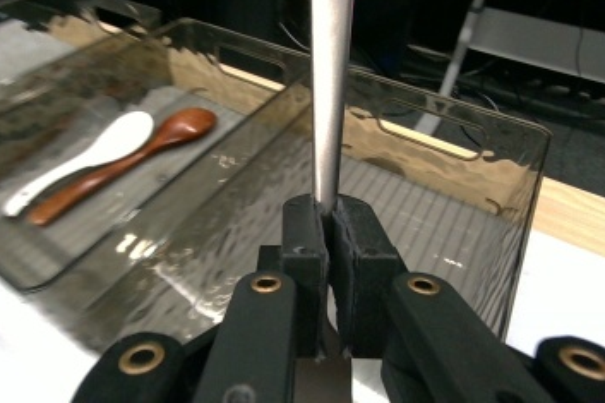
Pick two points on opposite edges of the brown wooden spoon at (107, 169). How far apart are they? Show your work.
Real size ≈ 17.6 cm
Edges: (28, 215), (211, 111)
Size in pixels = √((211 - 28)² + (215 - 111)²) = 210 px
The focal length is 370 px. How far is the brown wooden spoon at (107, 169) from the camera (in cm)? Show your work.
Depth = focal length · real size / size in pixels = 370 · 17.6 / 210 = 31.0 cm
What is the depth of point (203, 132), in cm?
34.8
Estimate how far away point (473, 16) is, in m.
1.300
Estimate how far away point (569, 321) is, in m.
0.234
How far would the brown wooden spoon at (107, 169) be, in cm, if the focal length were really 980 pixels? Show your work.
Depth = focal length · real size / size in pixels = 980 · 17.6 / 210 = 82.1 cm
